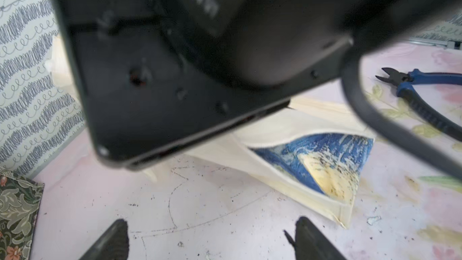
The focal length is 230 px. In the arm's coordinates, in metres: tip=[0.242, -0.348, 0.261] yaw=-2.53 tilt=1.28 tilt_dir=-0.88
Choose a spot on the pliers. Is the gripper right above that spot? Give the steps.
Pliers: at (402, 79)
Going straight down, the gripper lands at: (211, 231)
Error right in the picture ≈ 0.277 m
Error up in the picture ≈ 0.268 m
Picture right, in the arm's axes = (cos(yaw), sin(yaw)) = (cos(-2.53), sin(-2.53)) = (-0.819, -0.574)
Picture up, in the arm's axes = (-sin(yaw), cos(yaw)) = (0.574, -0.819)
Move = error right × picture right + error up × picture up = 0.277 × (-0.819, -0.574) + 0.268 × (0.574, -0.819) = (-0.073, -0.378) m
Target = tip + move = (0.242, -0.348) + (-0.073, -0.378) = (0.169, -0.726) m
Distance to move = √((-0.073)² + (-0.378)²) = 0.385 m
Lined up (within 0.02 m)? 0.385 ≥ 0.02, so no
